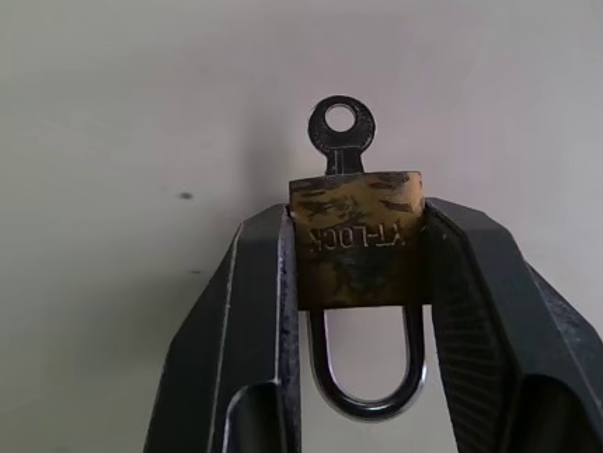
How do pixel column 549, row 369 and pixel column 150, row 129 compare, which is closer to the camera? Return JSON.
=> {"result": "pixel column 549, row 369"}
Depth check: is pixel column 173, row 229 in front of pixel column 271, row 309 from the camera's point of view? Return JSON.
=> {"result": false}
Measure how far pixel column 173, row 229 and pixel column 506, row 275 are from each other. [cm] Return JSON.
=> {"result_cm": 6.8}
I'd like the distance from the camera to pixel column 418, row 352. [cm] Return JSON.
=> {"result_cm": 9.8}
